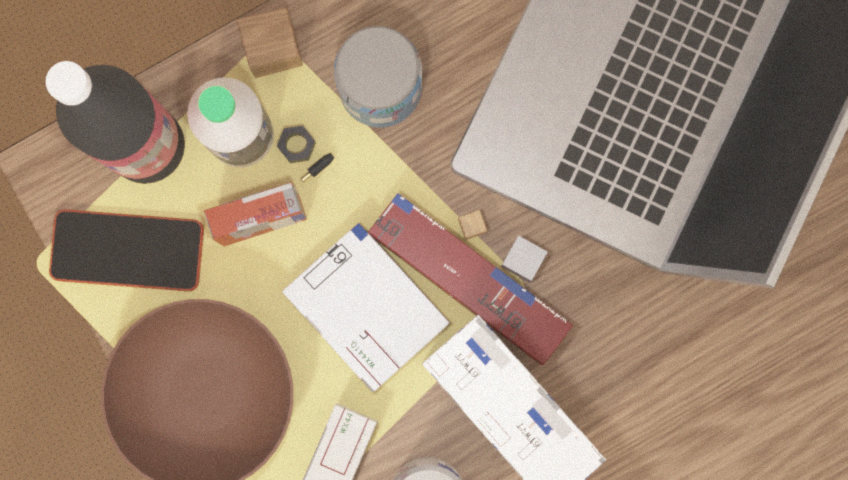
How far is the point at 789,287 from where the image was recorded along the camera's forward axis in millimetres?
1316

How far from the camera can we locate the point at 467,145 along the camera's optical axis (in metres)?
1.315

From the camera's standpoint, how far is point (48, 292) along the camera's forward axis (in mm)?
2012

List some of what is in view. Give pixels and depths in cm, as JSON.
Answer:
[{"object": "bottle", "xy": [116, 121], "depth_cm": 110.9}, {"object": "phone", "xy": [126, 250], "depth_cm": 130.8}]

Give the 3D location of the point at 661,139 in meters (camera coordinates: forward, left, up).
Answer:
(1.316, -0.228, 0.097)

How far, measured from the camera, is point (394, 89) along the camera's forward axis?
1.234 m

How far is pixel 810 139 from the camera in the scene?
1.150 metres

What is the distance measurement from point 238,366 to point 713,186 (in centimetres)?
47.9

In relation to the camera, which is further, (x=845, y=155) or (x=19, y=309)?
(x=19, y=309)

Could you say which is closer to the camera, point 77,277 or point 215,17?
point 77,277

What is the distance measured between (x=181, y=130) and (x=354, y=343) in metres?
0.266

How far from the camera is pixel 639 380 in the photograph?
1.308 metres

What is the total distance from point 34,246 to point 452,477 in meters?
1.040

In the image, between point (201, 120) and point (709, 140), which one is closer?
point (201, 120)

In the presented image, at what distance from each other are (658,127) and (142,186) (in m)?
0.500

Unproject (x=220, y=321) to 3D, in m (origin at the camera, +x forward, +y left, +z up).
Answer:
(1.288, 0.191, -0.077)

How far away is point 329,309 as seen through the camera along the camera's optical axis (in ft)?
4.215

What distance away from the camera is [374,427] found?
1266mm
